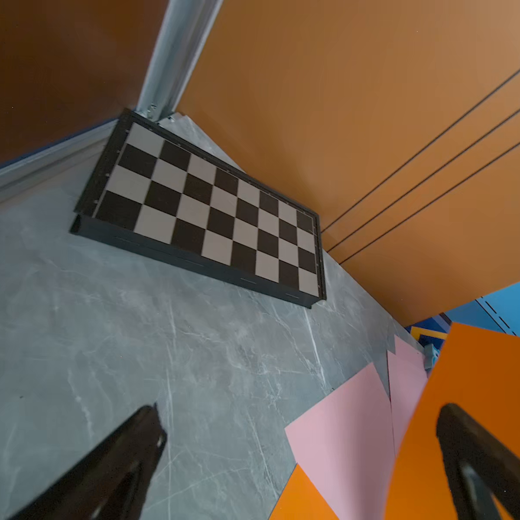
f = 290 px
- left or right from the jaws to the black-and-grey checkered board @ (170, 196): Left
- left-right and up-down from the gripper axis to the bright orange paper @ (300, 502): 0 inches left, then 11 inches down
- the bright orange paper @ (300, 502) forward distance from tips along the tool axis: 4 inches
- the black-and-grey checkered board @ (170, 196) approach depth from the fingertips: 11 inches
